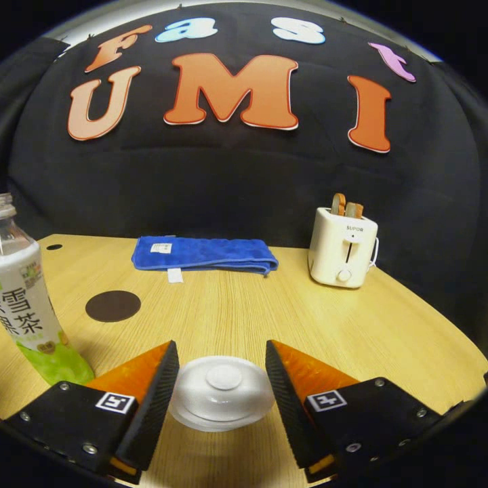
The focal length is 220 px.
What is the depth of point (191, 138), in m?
0.573
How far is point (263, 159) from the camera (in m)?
0.599
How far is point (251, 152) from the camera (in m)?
0.591
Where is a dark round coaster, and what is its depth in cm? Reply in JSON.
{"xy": [112, 306], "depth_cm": 33.0}
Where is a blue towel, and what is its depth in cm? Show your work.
Location: (242, 255)
Endpoints: (134, 251), (274, 257)
Apparent size = sqrt((274 - 134)**2 + (257 - 251)**2) = 140 px
Actual size ~ 38.3 cm
Distance from the camera = focal length * actual size / apparent size = 220 * 38.3 / 140 = 60.2 cm
